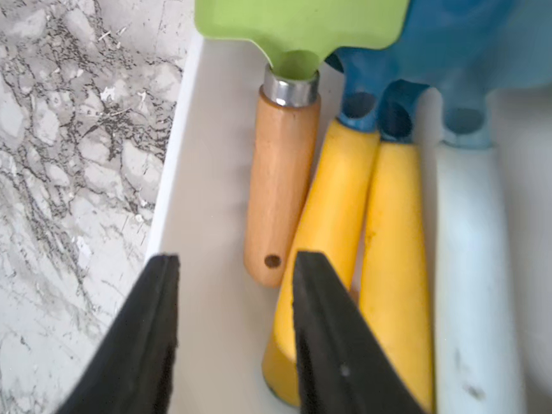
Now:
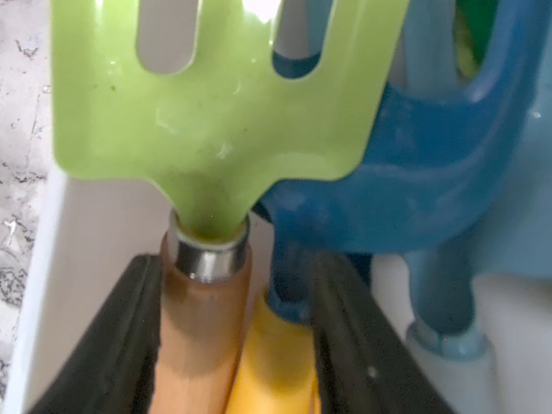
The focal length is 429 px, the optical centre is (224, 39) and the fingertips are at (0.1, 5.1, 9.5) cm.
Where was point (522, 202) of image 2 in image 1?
[521, 39]
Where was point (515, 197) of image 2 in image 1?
[516, 36]
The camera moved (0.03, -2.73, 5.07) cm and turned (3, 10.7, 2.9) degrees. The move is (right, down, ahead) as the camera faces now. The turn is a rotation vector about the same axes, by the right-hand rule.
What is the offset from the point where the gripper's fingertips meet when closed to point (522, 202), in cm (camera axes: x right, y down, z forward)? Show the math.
In image 1: (521, 39)
Lens distortion: small
With the camera's turn undone = (521, 39) rotated by (-3, -10.7, -2.9) degrees = (415, 49)
Parallax in y = 49 - 202 = -153 px
Pixels from centre = 49 - 39 = 10 px
Depth = (focal length × move down - pixels from centre × move ahead) / parallax = (429 × (-2.73) - 10 × 5.07) / (-153) = (-1171.17 - 50.7) / (-153) = -1221.87 / (-153) = 8.0 cm
Right of the camera ≈ 5.6 cm
Down from the camera ≈ 2.8 cm
From the fingertips = (right, down, depth) - fingertips = (5.6, 2.8, 8.0) - (0.1, 5.1, 9.5) = (5.5, -2.3, -1.5) cm
Would the fingertips close on that exact spot? no
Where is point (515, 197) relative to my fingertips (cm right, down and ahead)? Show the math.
In image 1: (516, 36)
Lens distortion: small
With the camera's turn undone = (516, 36) rotated by (-3, -10.7, -2.9) degrees = (411, 46)
Parallax in y = 46 - 197 = -151 px
Pixels from centre = 46 - 39 = 7 px
Depth = (focal length × move down - pixels from centre × move ahead) / parallax = (429 × (-2.73) - 7 × 5.07) / (-151) = (-1171.17 - 35.49) / (-151) = -1206.66 / (-151) = 8.0 cm
Right of the camera ≈ 5.5 cm
Down from the camera ≈ 2.8 cm
From the fingertips = (right, down, depth) - fingertips = (5.5, 2.8, 8.0) - (0.1, 5.1, 9.5) = (5.4, -2.3, -1.5) cm
Would the fingertips close on that exact spot? no
